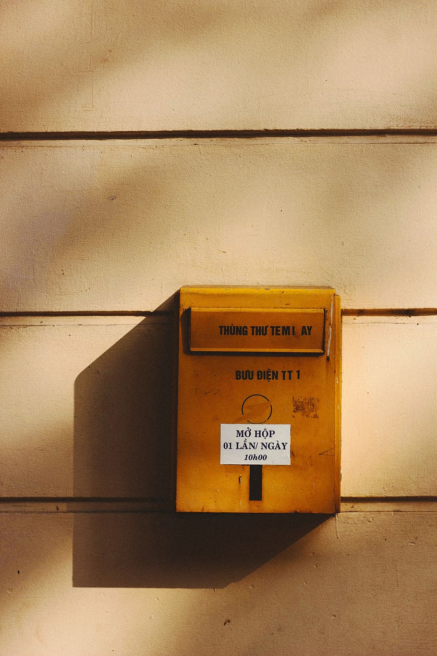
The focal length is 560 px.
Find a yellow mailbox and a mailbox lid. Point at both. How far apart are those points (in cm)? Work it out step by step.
Yellow mailbox: at (259, 401), depth ~ 101.0 cm
Mailbox lid: at (257, 330), depth ~ 100.6 cm
Gap in the image plane ~ 12.7 cm
Depth gap = 101.0 - 100.6 = 0.4 cm
Total distance = sqrt(gap in the image plane**2 + depth gap**2) = sqrt(12.7**2 + 0.4**2) = 12.7 cm
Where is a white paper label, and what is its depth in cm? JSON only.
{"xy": [255, 443], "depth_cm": 100.1}
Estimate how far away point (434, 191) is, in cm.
115.8
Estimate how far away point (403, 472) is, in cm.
114.7
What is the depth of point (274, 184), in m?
1.154
